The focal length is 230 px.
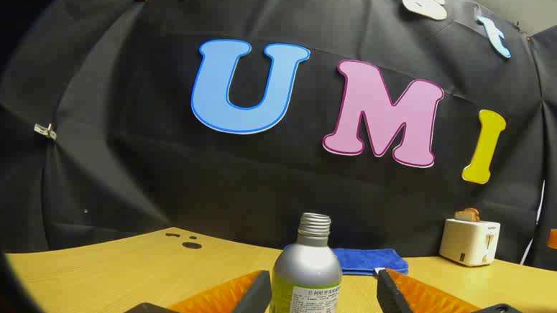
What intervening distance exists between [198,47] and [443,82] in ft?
3.044

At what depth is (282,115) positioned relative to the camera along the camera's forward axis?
0.665 metres

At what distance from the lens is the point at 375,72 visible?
67.2 centimetres

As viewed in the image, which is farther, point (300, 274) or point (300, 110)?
point (300, 110)

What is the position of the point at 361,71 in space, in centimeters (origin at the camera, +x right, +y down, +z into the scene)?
(26.2, -32.6, 67.8)

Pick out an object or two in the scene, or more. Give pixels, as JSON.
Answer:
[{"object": "silver water bottle", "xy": [306, 299]}, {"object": "wooden table", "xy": [98, 278]}]

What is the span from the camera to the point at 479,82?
24.61 inches

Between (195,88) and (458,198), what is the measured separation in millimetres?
1007

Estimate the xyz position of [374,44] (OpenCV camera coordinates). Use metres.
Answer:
(0.315, -0.461, 0.679)

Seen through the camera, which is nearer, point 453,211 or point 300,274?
point 300,274

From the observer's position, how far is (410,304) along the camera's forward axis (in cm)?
7.9

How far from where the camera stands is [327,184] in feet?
2.144

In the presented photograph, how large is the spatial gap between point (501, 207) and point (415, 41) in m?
0.854

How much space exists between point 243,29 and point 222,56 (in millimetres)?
153

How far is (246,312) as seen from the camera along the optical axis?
0.094 m

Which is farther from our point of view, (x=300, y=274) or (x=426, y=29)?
(x=426, y=29)

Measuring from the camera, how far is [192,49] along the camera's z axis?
0.730m

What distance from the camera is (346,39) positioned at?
0.689 m
